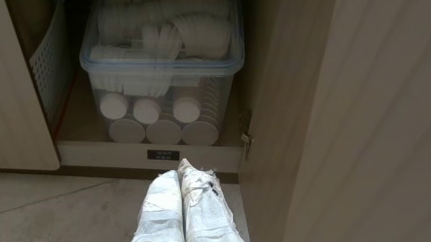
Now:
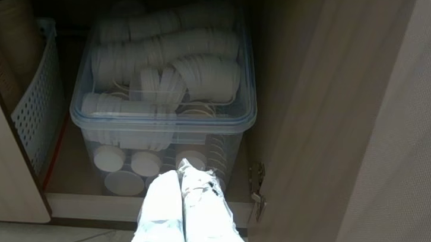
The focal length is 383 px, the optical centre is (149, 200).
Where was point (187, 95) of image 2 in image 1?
[183, 48]
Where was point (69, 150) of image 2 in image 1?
[76, 108]
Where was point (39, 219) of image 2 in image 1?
[50, 167]
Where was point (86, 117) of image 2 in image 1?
[94, 63]
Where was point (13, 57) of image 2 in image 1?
[27, 15]
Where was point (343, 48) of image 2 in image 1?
out of view
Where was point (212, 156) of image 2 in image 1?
[206, 100]
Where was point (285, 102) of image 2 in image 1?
[268, 41]
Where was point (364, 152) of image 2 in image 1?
[323, 52]
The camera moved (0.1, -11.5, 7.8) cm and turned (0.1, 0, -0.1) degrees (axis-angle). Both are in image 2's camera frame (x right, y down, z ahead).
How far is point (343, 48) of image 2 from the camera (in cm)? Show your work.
Match in image 1: out of view, so can't triangulate
Depth by eye ≈ 34.7 cm
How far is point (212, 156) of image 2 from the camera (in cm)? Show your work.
Match in image 1: (206, 100)
Lens distortion: small
With the camera's turn undone = (206, 100) rotated by (-0.1, 0, 0.1) degrees = (206, 101)
Disparity in y = 101 - 156 = -55 px
Pixels from centre = 101 - 200 = -99 px
Depth = (focal length × move down - pixels from centre × move ahead) / disparity = (383 × (-11.5) - (-99) × 7.8) / (-55) = (-4404.5 - (-772.2)) / (-55) = -3632.3 / (-55) = 66.0 cm
